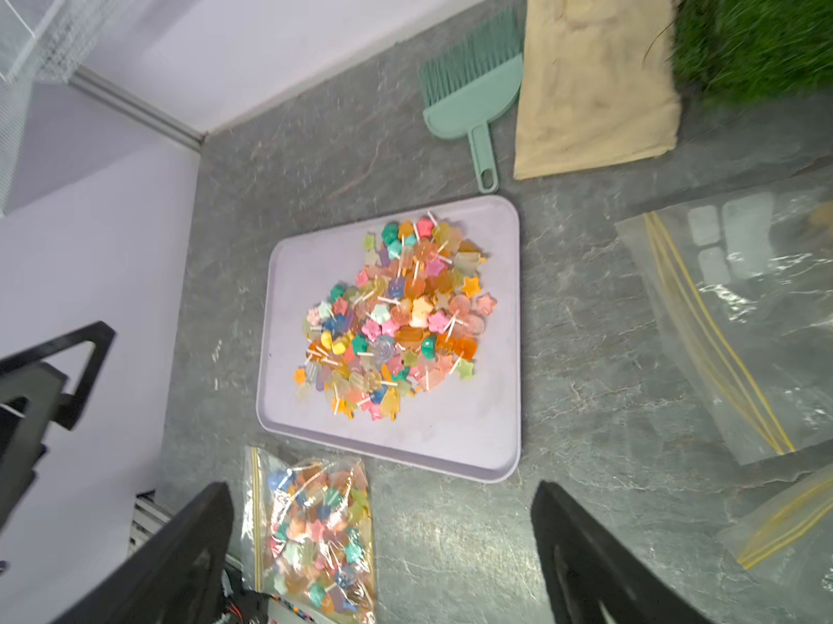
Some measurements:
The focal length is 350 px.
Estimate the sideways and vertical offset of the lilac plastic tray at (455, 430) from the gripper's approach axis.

To center the lilac plastic tray at (455, 430) on the tool axis, the gripper moves 7.9 centimetres right and 18.5 centimetres down.

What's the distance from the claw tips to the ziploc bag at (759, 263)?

Around 34.1 centimetres to the ziploc bag at (759, 263).

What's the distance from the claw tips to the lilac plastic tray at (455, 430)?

Around 29.4 centimetres to the lilac plastic tray at (455, 430).

